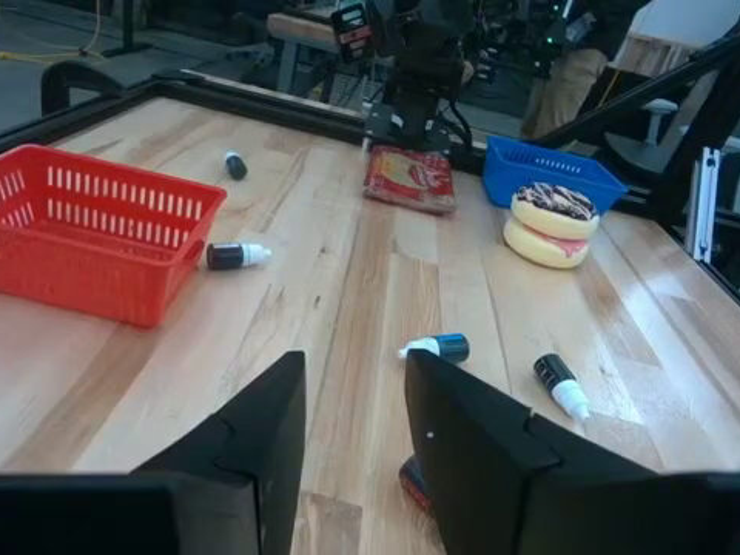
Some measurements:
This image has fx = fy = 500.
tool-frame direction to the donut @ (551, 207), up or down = down
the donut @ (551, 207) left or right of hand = right
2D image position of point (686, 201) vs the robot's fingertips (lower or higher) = higher
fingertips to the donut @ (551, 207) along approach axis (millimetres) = 373
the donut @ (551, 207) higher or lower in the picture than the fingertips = higher
